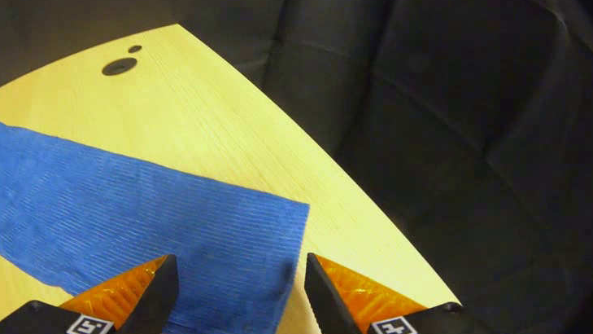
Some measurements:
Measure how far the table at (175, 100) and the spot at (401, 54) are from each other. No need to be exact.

Just about 44 cm.

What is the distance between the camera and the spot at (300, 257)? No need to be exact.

The spot at (300, 257) sits about 17 cm away.

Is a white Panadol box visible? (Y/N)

N

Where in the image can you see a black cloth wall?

(370, 68)

